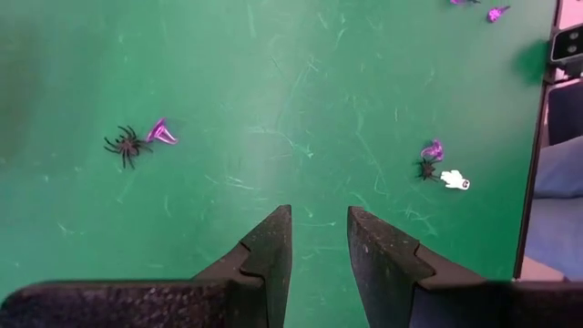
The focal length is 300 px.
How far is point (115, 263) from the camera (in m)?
0.235
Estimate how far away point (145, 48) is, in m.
0.242
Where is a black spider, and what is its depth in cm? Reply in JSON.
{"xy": [425, 164], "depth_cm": 33.1}
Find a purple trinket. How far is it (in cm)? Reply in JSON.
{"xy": [495, 16], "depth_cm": 36.5}
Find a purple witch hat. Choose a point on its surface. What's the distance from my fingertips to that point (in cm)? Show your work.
Where the fingertips would meet: pixel (321, 218), depth ≈ 11.0 cm
Purple witch hat: pixel (158, 133), depth ≈ 24.3 cm
Ahead = object depth - fingertip depth = 24.3 - 11.0 = 13.3 cm
Right of the fingertips ≈ -12.2 cm
Down from the fingertips ≈ -4.7 cm
Total distance = sqrt(ahead^2 + right^2 + down^2) = sqrt(13.3^2 + (-12.2)^2 + (-4.7)^2) = 18.6 cm
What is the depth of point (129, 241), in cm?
23.8
